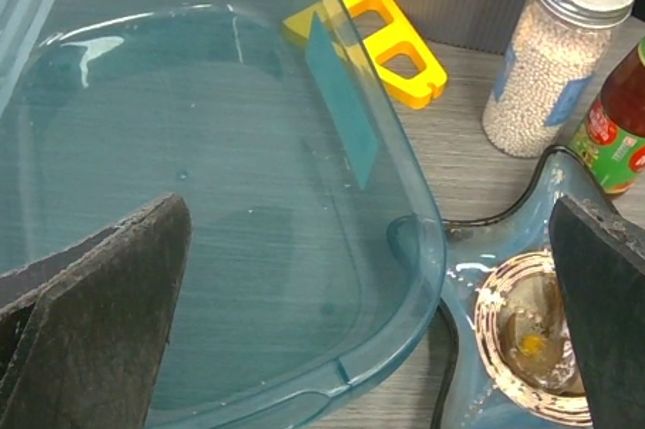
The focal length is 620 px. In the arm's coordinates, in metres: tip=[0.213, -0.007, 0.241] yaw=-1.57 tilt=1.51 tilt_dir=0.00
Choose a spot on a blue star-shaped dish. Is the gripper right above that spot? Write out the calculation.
Blue star-shaped dish: at (490, 372)
Going straight down, the gripper lands at: (343, 376)
Gap right in the image ≈ 0.088 m
Gap up in the image ≈ 0.024 m
Image right, in the arm's axes = (cos(yaw), sin(yaw)) = (cos(-1.57), sin(-1.57)) = (0.001, -1.000)
Image up, in the arm's axes = (-sin(yaw), cos(yaw)) = (1.000, 0.001)
Move = gap right * image right + gap up * image up = 0.088 * (0.001, -1.000) + 0.024 * (1.000, 0.001) = (0.024, -0.088) m
New position = tip + move = (0.213, -0.007) + (0.024, -0.088) = (0.237, -0.095) m
Length of the move = sqrt(0.024^2 + (-0.088)^2) = 0.091 m
Lined up (within 0.02 m)? 0.091 >= 0.02, so no
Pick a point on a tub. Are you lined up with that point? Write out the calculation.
Tub: at (144, 132)
Going straight down, the gripper lands at: (343, 376)
Gap right in the image ≈ -0.144 m
Gap up in the image ≈ 0.181 m
Image right, in the arm's axes = (cos(yaw), sin(yaw)) = (cos(-1.57), sin(-1.57)) = (0.001, -1.000)
Image up, in the arm's axes = (-sin(yaw), cos(yaw)) = (1.000, 0.001)
Move = gap right * image right + gap up * image up = -0.144 * (0.001, -1.000) + 0.181 * (1.000, 0.001) = (0.181, 0.144) m
New position = tip + move = (0.213, -0.007) + (0.181, 0.144) = (0.394, 0.137) m
Length of the move = sqrt(0.181^2 + 0.144^2) = 0.231 m
Lined up (within 0.02 m)? 0.231 >= 0.02, so no
